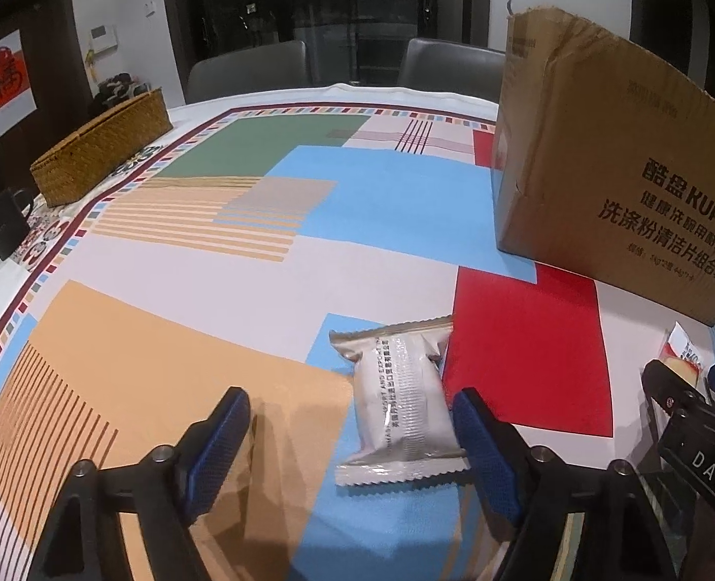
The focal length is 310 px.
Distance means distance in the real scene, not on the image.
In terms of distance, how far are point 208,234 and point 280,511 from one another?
183 mm

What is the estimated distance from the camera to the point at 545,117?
0.361ft

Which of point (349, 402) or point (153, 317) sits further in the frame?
point (153, 317)

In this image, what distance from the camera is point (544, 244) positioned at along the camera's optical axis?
0.529 feet

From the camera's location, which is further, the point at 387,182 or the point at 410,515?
the point at 387,182

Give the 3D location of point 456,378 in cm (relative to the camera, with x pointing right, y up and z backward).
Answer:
(4.4, -3.8, -12.9)

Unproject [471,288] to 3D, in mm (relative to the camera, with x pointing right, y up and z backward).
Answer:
(62, 1, -162)

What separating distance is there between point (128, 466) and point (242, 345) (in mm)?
89

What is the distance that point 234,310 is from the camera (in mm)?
158

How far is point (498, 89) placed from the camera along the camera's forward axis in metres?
0.62

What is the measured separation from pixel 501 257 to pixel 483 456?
5.14 inches

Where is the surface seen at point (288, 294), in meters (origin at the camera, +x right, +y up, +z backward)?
(-0.036, -0.002, -0.164)

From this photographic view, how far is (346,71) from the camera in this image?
121.7cm

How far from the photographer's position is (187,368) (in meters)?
0.13

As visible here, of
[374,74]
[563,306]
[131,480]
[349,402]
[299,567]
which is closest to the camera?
[131,480]

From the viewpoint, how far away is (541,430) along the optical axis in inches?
4.28

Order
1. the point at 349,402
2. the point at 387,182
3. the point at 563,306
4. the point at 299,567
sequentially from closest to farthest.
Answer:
the point at 299,567 < the point at 349,402 < the point at 563,306 < the point at 387,182

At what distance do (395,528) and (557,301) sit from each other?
0.14 m

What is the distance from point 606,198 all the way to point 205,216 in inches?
10.68

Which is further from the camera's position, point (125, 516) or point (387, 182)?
point (387, 182)

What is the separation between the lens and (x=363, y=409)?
10.3 cm

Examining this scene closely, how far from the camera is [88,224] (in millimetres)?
248

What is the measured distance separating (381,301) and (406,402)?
69 mm
